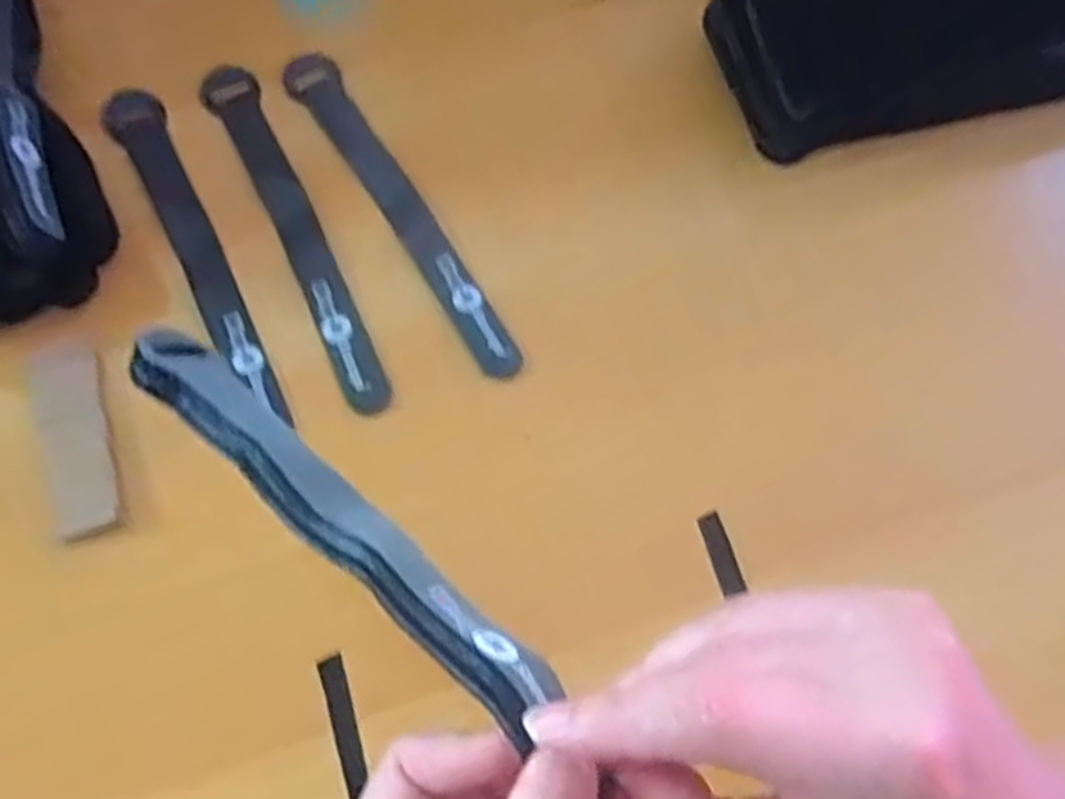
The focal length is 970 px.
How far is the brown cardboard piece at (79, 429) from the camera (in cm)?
41.2
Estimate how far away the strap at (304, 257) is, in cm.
44.4
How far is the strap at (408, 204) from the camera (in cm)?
45.0
